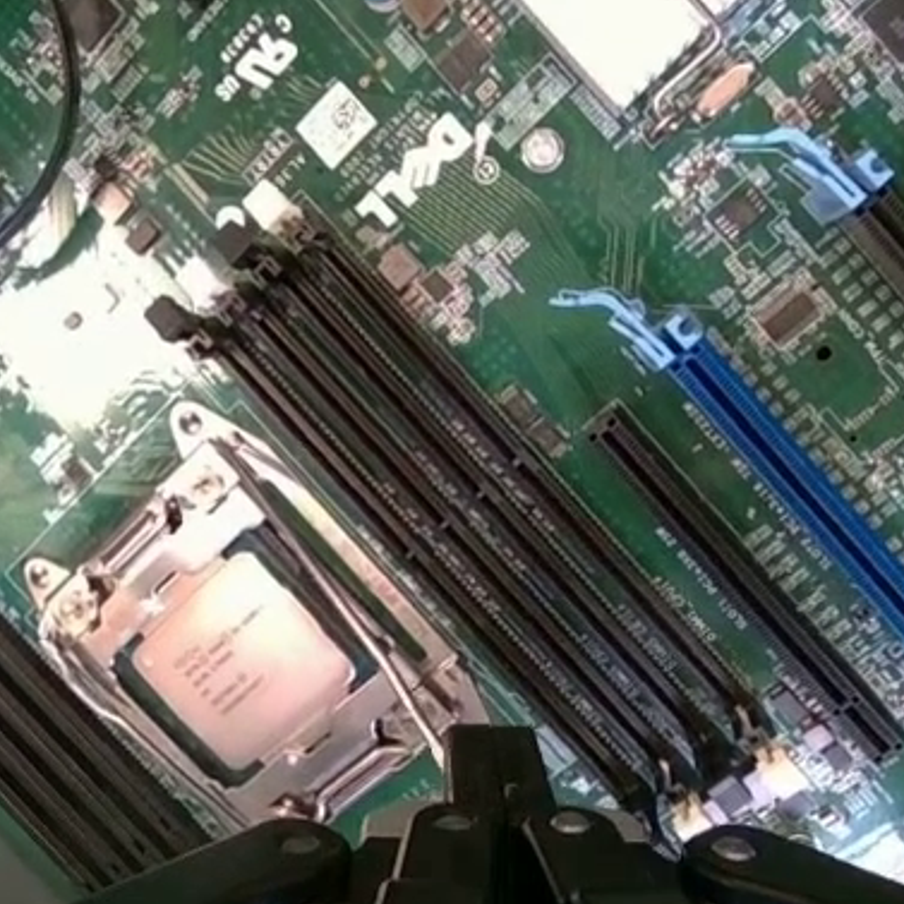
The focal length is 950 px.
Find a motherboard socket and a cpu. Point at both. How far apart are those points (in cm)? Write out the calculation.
Motherboard socket: pixel (365, 751), depth ≈ 21.4 cm
Cpu: pixel (236, 665), depth ≈ 21.4 cm
Gap across the image ≈ 3.5 cm
Depth gap = 21.4 - 21.4 = 0.0 cm
Total distance = √(gap across the image² + depth gap²) = √(3.5² + 0.0²) = 3.5 cm
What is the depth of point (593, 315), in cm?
18.8
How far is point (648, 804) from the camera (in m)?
0.202
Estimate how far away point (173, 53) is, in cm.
19.2
